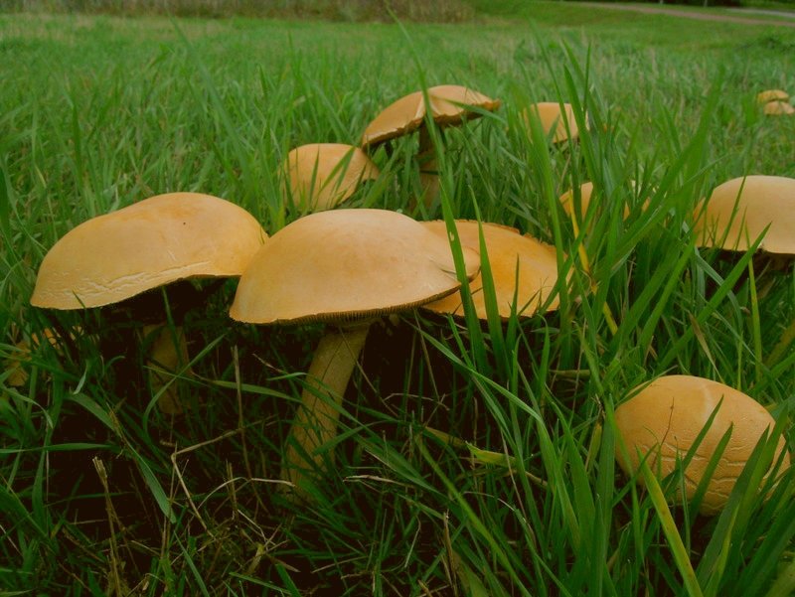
how far is it the mushroom @ (341, 298) to the mushroom stem @ (321, 402)
(in mm) -> 65mm
What's the range from the camera to the mushroom stem @ (321, 402), in mm? -> 347mm
The mushroom @ (341, 298) — depth, in mm? -> 296mm
Distance of the spot at (673, 488) from the lens, in mm? -> 287mm
The spot at (135, 275) — depth, in mm? -> 312mm
Compare the depth of the spot at (218, 347) and the spot at (176, 228). Which is farther? -> the spot at (218, 347)
How far apart are the spot at (176, 228) and the spot at (135, 275) in real space, point to point, in mm? -> 24mm
Straight-line distance, the spot at (673, 488) to the spot at (218, 347), in mm? -> 194mm
